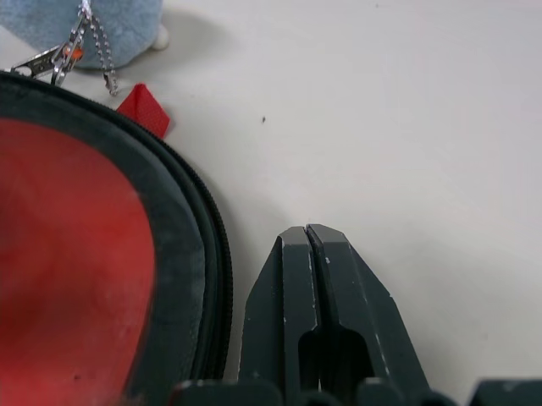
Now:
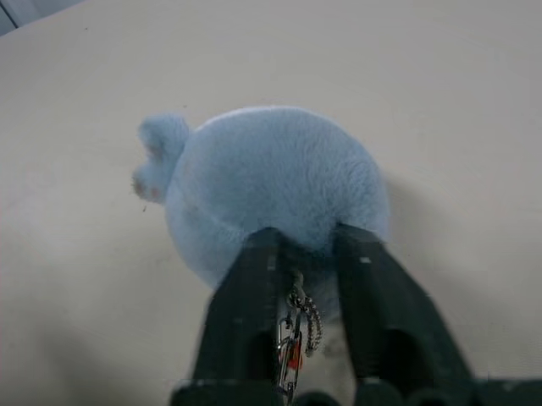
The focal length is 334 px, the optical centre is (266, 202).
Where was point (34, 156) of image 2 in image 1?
out of view
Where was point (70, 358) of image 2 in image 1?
out of view
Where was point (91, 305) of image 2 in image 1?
out of view
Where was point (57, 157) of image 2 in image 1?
out of view
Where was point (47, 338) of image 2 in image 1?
out of view
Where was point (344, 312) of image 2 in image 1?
on the gripper
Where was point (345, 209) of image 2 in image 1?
out of view
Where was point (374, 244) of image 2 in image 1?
on the gripper
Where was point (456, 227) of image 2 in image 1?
[234, 50]
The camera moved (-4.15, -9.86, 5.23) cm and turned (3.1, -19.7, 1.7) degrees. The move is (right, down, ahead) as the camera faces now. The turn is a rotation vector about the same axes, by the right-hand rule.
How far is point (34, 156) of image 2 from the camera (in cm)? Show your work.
Match in image 1: out of view, so can't triangulate
Estimated depth ≈ 25.7 cm
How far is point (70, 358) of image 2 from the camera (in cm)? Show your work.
Match in image 1: out of view, so can't triangulate
Estimated depth ≈ 15.0 cm
